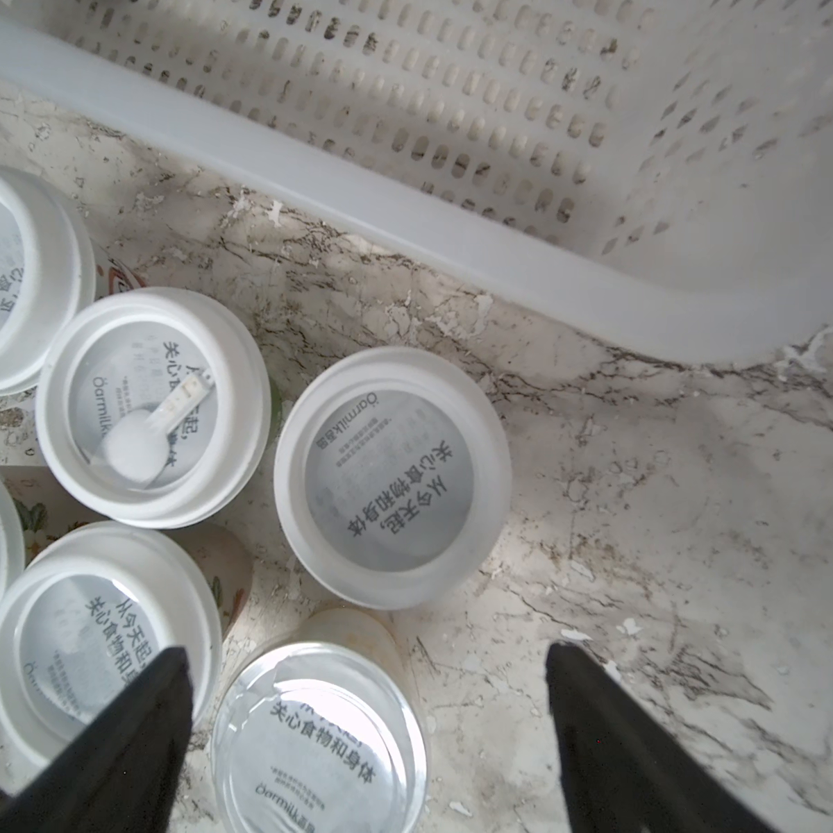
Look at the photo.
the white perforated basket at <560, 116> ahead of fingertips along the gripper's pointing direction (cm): 17
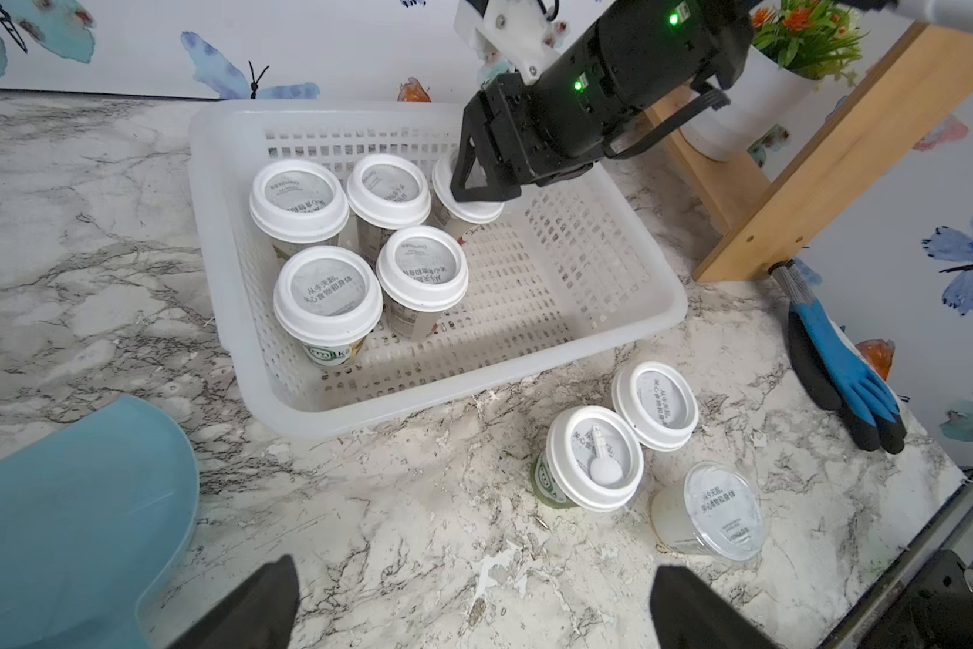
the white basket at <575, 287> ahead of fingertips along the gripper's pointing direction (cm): 33
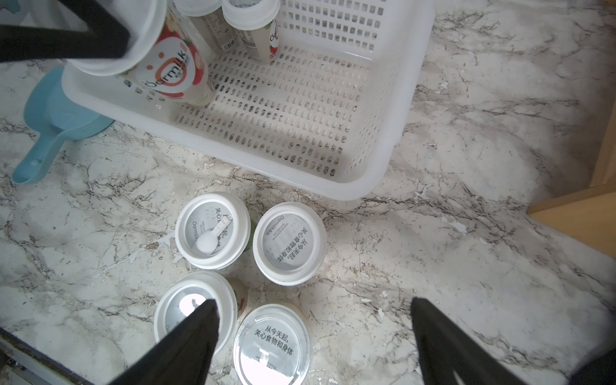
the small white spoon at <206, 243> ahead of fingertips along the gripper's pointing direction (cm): 10
